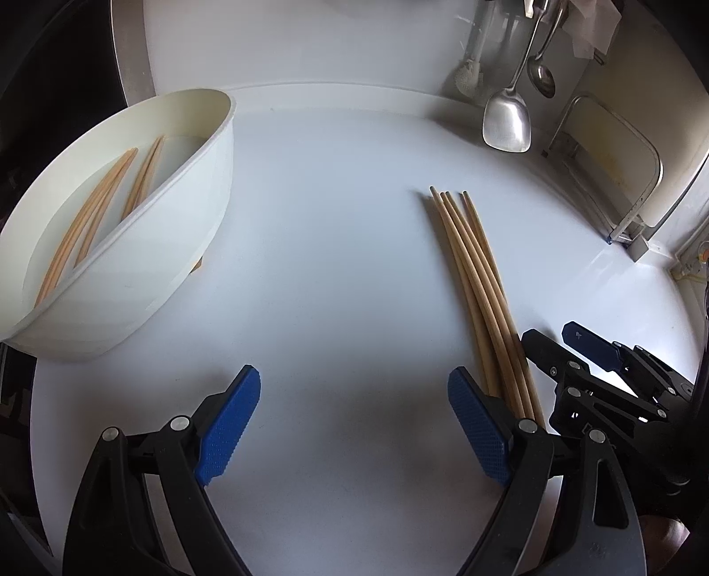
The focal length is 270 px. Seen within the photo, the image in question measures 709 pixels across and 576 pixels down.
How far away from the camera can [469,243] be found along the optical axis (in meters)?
0.20

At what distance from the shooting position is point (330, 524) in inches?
3.95

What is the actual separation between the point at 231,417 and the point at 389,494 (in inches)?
3.54

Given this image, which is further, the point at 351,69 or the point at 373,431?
the point at 351,69

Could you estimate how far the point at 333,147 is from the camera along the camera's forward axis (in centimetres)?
26.3

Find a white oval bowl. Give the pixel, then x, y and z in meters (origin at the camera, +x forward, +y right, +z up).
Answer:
(177, 190), at (0.103, -0.085, 0.051)

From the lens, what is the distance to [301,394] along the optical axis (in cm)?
13.6

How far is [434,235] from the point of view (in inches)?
8.18

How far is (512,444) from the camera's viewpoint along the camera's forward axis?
65 millimetres

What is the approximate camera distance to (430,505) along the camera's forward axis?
4.30 inches

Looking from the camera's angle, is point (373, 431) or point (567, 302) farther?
point (567, 302)

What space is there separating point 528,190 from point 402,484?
34.4 centimetres

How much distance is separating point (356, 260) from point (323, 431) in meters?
0.11

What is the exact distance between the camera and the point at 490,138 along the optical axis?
29.9 centimetres

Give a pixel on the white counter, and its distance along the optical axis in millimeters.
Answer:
(333, 247), 189 millimeters

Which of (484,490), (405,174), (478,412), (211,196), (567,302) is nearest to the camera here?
(478,412)

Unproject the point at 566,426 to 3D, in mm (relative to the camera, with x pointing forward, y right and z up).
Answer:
(81, 91, -56)

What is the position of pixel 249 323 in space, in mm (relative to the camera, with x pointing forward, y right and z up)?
(153, -62, -16)

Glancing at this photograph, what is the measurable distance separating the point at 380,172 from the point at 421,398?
205 millimetres
